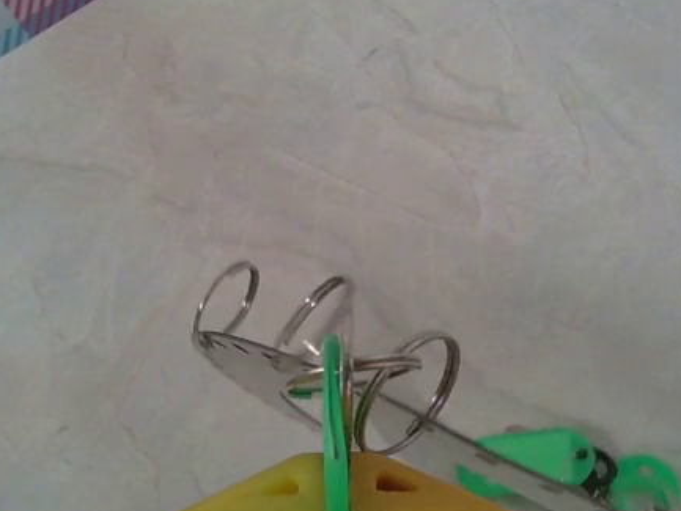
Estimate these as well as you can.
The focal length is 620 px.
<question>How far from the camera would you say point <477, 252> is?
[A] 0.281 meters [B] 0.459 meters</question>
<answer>A</answer>
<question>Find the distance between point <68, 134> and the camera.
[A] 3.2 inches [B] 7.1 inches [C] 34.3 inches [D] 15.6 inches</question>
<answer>D</answer>
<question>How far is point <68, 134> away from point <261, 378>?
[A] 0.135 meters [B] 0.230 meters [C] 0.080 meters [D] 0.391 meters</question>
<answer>B</answer>
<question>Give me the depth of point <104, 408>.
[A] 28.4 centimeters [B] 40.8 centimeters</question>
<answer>A</answer>
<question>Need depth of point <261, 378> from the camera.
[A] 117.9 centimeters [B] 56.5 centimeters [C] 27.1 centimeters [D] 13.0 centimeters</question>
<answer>C</answer>
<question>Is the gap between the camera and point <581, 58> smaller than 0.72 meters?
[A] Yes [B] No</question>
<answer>A</answer>
